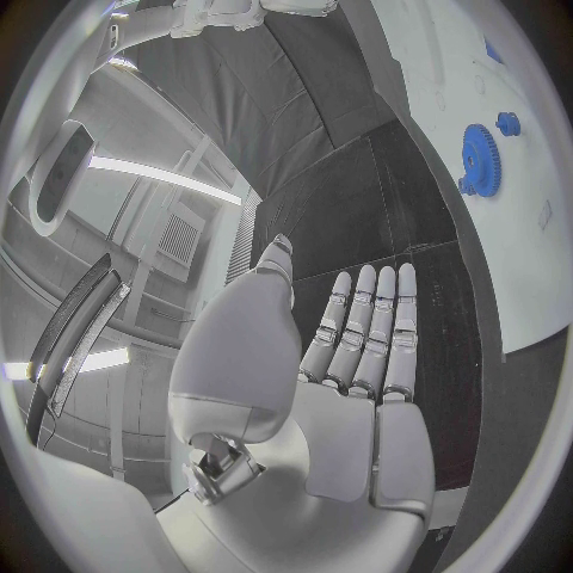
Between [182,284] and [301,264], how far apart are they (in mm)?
1816

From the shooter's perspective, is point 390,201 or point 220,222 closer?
point 390,201

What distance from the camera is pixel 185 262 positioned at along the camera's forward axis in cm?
183.8

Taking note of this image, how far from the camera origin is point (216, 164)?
227.5cm

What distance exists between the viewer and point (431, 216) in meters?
0.518

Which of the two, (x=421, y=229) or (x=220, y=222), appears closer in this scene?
(x=421, y=229)

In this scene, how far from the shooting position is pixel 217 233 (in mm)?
2148

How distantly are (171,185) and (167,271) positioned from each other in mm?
912

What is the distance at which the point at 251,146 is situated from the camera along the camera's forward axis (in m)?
1.058

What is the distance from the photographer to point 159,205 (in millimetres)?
1543

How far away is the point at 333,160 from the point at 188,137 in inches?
96.35

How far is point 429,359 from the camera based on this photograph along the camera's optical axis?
43.7cm

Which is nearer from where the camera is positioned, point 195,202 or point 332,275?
point 332,275

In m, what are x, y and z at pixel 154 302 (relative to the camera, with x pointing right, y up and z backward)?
(-1.646, -0.148, -1.582)

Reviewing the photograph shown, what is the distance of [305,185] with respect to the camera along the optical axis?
1063 mm

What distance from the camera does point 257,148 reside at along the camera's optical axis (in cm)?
107.2

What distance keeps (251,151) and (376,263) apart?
111.6cm

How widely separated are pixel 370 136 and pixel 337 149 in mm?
245

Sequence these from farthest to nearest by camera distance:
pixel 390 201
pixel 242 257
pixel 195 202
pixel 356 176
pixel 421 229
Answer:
pixel 195 202, pixel 242 257, pixel 356 176, pixel 390 201, pixel 421 229

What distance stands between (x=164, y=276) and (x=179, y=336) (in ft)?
2.095

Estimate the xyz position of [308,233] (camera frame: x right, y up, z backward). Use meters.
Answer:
(0.109, 0.251, -0.925)

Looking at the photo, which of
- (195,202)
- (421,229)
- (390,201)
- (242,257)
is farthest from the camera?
(195,202)

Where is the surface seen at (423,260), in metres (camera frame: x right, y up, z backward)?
(0.538, 0.086, -0.526)
